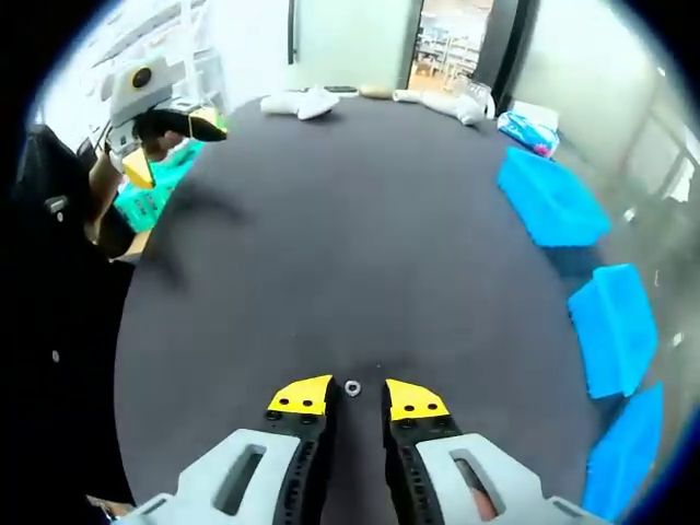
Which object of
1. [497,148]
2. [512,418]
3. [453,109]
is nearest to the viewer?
[512,418]

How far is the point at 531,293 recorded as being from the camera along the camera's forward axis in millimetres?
164

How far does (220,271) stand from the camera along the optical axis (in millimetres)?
152

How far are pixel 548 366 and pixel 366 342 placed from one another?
0.499ft

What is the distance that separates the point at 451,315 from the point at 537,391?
3.87 inches

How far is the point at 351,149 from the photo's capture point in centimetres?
25.1

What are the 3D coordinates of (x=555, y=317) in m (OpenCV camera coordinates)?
(0.177, 0.044, 0.153)

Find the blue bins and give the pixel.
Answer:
[552,199]

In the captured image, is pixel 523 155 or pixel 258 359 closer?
pixel 258 359

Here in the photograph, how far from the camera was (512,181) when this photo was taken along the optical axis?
0.217m

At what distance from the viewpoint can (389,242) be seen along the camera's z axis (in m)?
0.178

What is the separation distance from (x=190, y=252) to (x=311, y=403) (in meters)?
0.164

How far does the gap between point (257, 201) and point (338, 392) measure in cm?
17.3

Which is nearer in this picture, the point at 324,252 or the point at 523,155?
the point at 324,252

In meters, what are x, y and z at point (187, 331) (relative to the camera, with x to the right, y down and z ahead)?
(-0.121, 0.044, 0.125)

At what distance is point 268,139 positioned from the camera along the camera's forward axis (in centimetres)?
25.9

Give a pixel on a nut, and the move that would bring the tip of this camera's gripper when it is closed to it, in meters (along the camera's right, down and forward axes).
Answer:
[352,387], offset (-0.016, 0.012, -0.007)

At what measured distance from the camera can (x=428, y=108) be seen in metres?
0.379

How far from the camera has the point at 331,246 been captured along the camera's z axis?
0.171m
